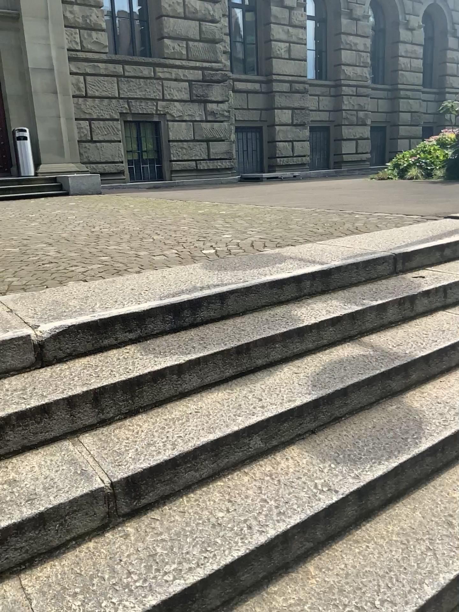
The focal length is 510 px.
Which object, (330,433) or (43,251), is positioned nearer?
(330,433)

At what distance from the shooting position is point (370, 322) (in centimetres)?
255

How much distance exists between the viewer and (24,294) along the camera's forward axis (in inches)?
101

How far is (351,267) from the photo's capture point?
2.96 meters

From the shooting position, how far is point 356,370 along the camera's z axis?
2.21m

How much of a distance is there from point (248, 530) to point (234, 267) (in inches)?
64.2

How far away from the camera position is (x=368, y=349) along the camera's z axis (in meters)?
2.38

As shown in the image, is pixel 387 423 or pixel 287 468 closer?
pixel 287 468

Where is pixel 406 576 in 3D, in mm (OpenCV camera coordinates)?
(520, 809, 1487)

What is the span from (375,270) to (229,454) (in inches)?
67.0

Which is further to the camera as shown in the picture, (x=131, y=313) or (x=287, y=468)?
(x=131, y=313)

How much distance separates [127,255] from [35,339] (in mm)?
1562

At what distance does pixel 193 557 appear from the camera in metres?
1.41

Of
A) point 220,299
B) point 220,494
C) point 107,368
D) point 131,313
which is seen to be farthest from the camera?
point 220,299

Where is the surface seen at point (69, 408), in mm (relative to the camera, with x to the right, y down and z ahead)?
(-538, 370, 1720)

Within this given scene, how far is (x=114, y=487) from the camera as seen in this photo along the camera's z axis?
1491mm

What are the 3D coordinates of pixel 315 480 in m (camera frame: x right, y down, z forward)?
(0.29, 0.61, 1.71)

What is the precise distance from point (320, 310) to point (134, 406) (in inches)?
42.8

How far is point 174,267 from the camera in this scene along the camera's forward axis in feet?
9.77

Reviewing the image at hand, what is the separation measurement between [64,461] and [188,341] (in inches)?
28.9

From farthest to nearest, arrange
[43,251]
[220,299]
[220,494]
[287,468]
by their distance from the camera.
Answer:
[43,251], [220,299], [287,468], [220,494]

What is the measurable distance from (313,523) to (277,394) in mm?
572

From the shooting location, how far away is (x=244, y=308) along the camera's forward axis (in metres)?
2.47
